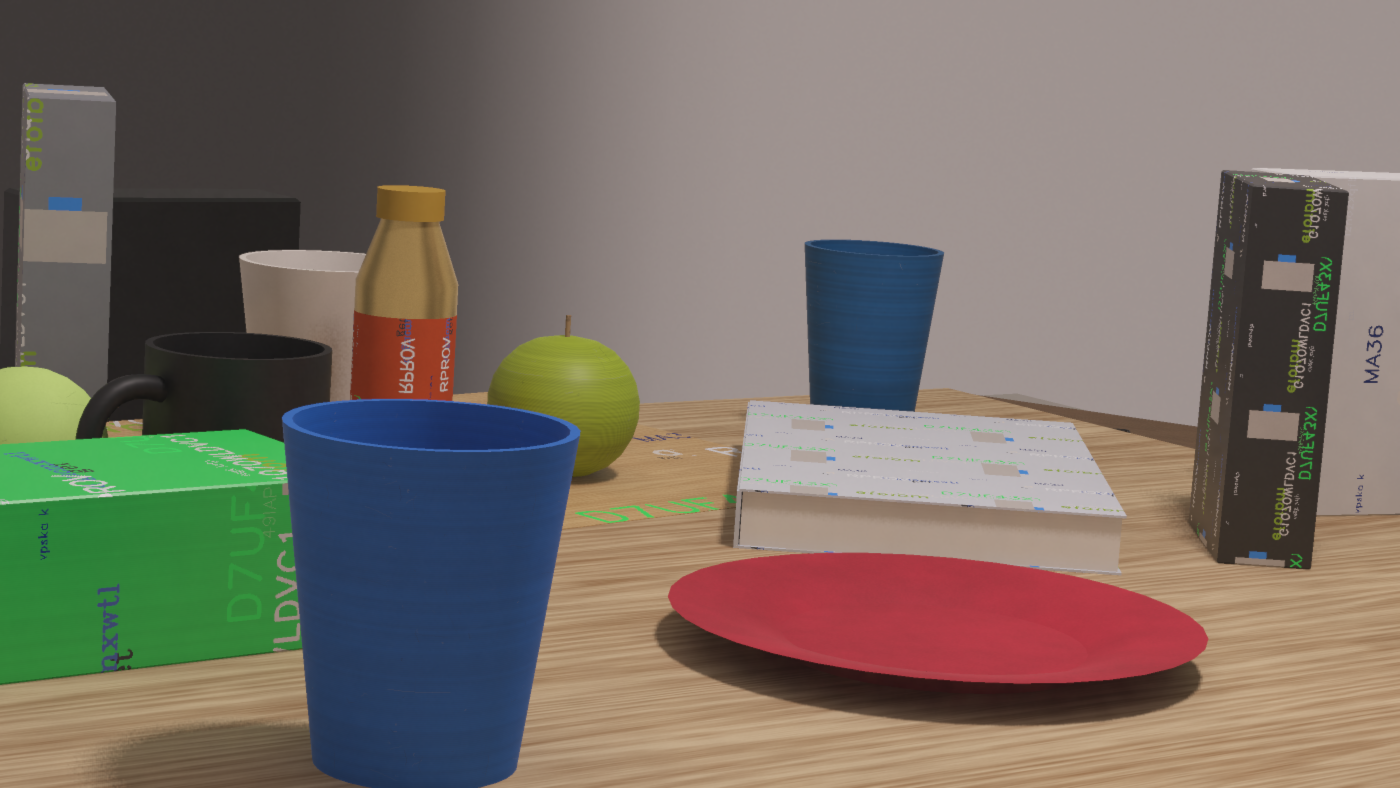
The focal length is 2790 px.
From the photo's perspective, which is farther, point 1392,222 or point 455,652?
point 1392,222

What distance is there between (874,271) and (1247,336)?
0.850 feet

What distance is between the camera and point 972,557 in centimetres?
118.1

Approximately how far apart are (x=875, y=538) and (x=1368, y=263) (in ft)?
1.010

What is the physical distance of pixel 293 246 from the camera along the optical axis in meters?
3.030

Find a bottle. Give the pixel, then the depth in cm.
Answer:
(405, 302), 122.0 cm

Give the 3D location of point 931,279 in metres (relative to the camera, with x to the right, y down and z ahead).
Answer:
(0.118, -0.058, 1.426)

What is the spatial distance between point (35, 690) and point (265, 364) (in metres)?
0.221

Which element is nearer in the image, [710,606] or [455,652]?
[455,652]

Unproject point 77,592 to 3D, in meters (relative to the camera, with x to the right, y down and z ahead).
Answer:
(-0.203, 0.065, 0.911)

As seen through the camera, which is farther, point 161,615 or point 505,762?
point 161,615

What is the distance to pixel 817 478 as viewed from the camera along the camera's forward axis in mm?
1213

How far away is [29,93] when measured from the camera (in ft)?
3.872

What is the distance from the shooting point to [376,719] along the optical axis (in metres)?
0.811

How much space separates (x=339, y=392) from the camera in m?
1.301

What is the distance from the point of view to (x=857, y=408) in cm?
141.1

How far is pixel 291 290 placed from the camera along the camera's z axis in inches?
50.66

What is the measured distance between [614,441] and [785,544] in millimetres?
139
